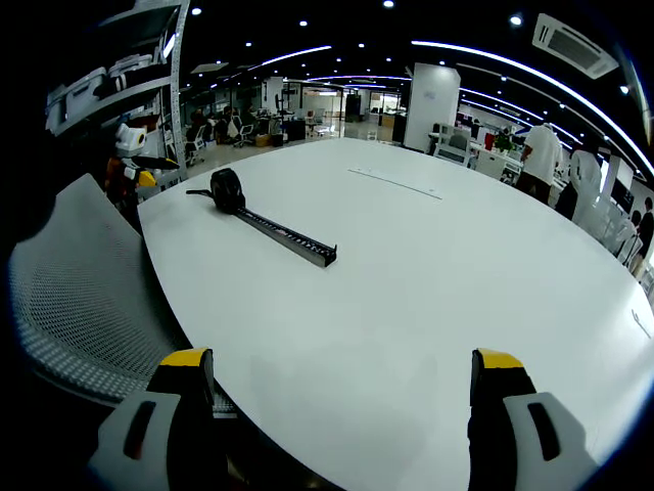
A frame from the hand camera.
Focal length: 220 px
Now determine: the spot at (498, 224) or the spot at (343, 144), which is farther from the camera?
(a) the spot at (343, 144) (b) the spot at (498, 224)
a
Depth reading at the spot at (374, 93)?
(a) 504.5 cm (b) 826.7 cm (c) 1354.5 cm
a
What is the depth value of the spot at (381, 102)?
(a) 510.1 cm (b) 247.8 cm
a
What distance separates the spot at (168, 309) from the camera?
(a) 44.1 cm (b) 22.6 cm (c) 11.5 cm
b
20 cm: is the spot at (322, 214) farther than that from the camera?
(a) No (b) Yes
b
The spot at (498, 224) to the spot at (168, 309), how far?
(a) 70.5 cm (b) 242.9 cm (c) 130.8 cm
a
